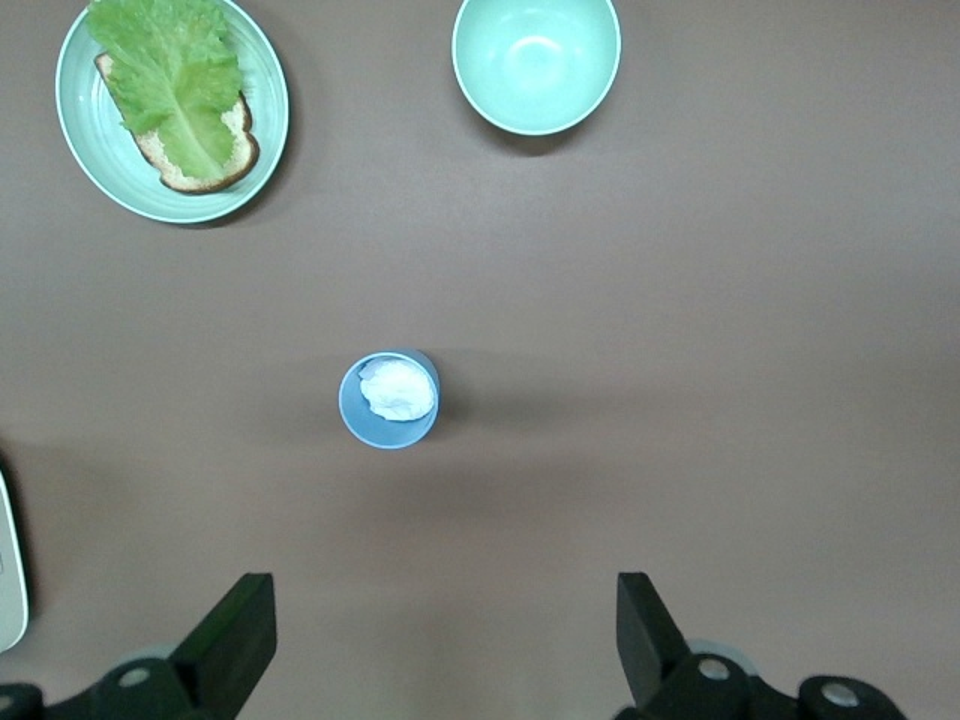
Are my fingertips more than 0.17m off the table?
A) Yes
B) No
A
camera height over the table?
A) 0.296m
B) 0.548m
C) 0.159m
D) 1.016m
B
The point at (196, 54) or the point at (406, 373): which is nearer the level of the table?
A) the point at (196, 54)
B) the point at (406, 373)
A
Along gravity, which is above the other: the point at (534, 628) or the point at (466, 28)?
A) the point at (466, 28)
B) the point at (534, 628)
A
